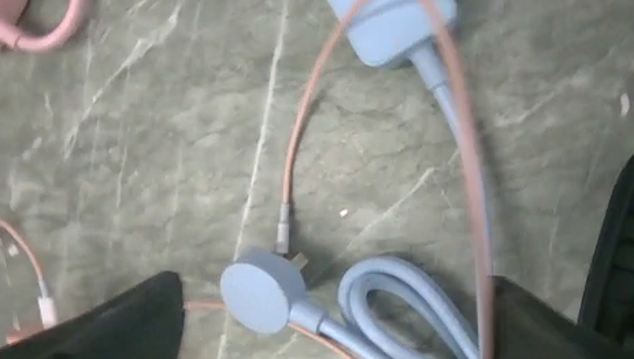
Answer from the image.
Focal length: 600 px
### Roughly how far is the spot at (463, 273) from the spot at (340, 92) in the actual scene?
3.9 in.

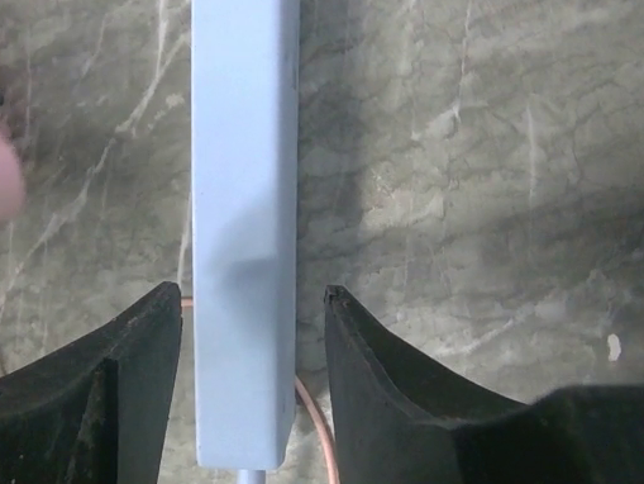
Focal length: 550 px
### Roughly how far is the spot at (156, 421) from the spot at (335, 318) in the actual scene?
1.7 in.

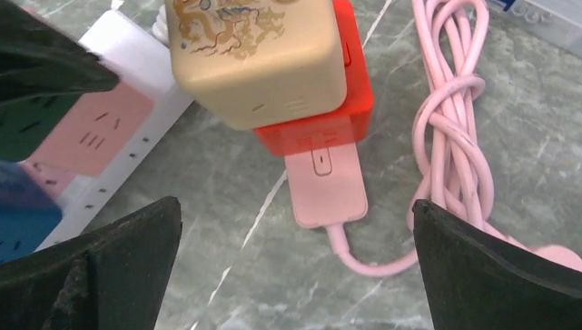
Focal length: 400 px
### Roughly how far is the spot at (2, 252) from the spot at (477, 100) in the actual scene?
11.6 in.

